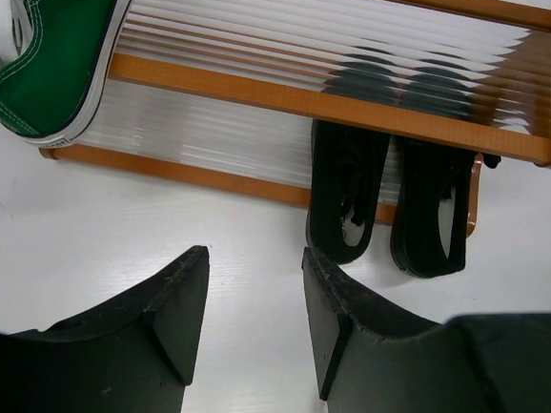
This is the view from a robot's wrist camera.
### A point one quarter of the way from the green shoe near (43,88) toward the plain all-black canvas shoe near (350,154) lies on which side of the green shoe near (43,88), left or right?
1) right
2) left
1

### With the camera turned upside down around its lens axis, which side of the plain all-black canvas shoe near (350,154) would the green shoe near (43,88) be on, left or right?
1) right
2) left
1

### By the rule that equal-sized things look smaller with distance, which of two equal-sized objects at these positions would seem largest, the green shoe near (43,88) or the plain all-black canvas shoe near (350,154)?
1) the green shoe
2) the plain all-black canvas shoe
1

